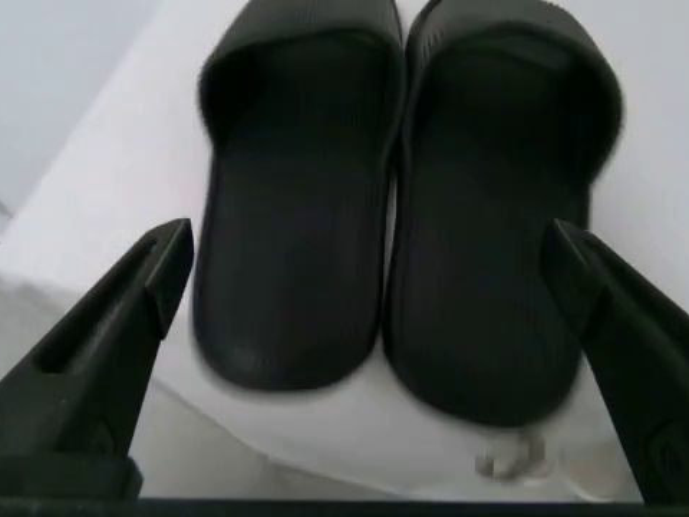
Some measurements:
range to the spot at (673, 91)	0.266 m
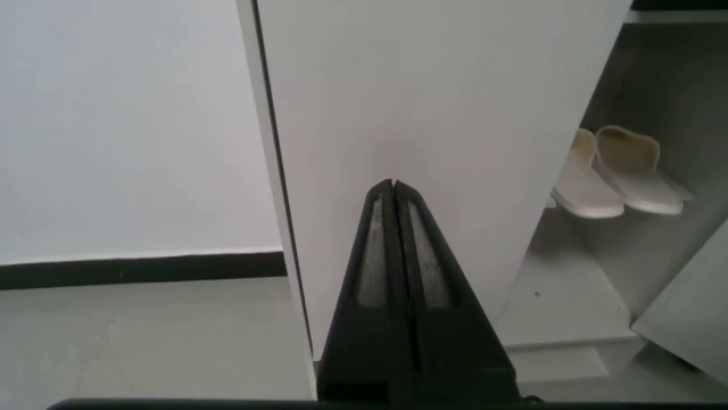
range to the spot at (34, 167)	0.665 m
